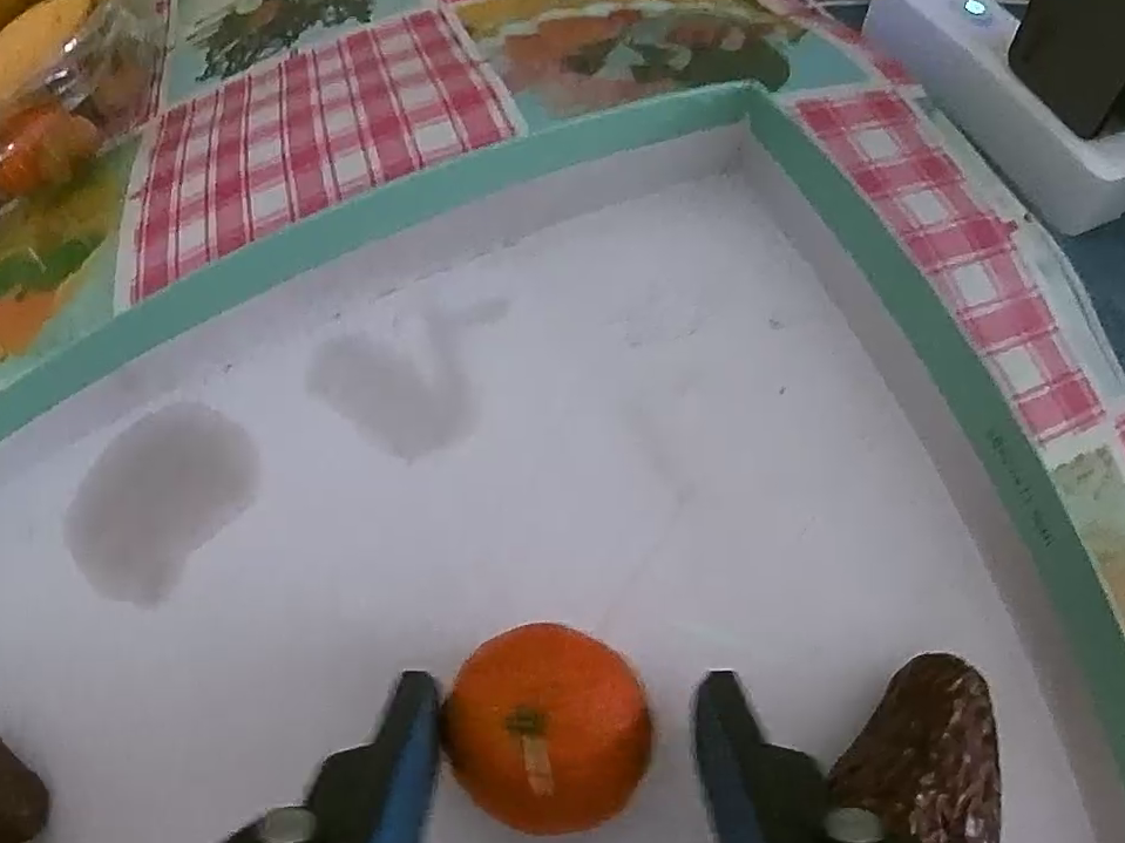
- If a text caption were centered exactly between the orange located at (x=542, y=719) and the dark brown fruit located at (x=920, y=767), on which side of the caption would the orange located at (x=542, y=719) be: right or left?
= left
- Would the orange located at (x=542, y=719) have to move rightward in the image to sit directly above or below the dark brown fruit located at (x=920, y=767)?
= yes
